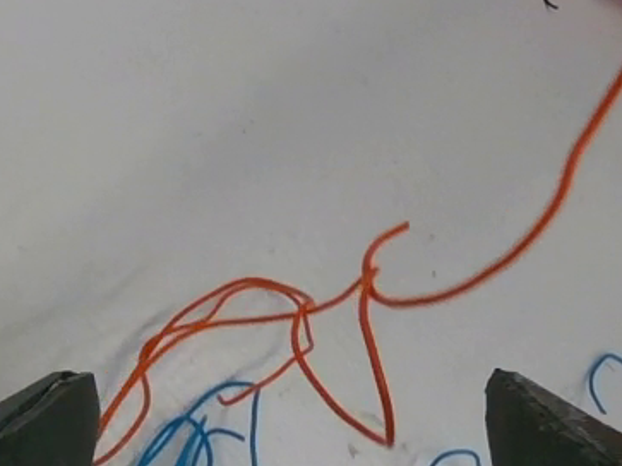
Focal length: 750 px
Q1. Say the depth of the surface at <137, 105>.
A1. Somewhere near 288 millimetres.

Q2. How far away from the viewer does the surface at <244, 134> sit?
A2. Close to 303 millimetres.

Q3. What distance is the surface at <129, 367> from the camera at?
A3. It's roughly 259 millimetres from the lens.

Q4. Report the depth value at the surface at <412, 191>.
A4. The camera is 328 millimetres from the surface at <412, 191>.

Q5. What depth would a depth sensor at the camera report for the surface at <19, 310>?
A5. Roughly 250 millimetres.

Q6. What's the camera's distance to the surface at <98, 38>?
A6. I'd estimate 289 millimetres.

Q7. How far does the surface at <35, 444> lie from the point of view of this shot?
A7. Depth: 113 millimetres.

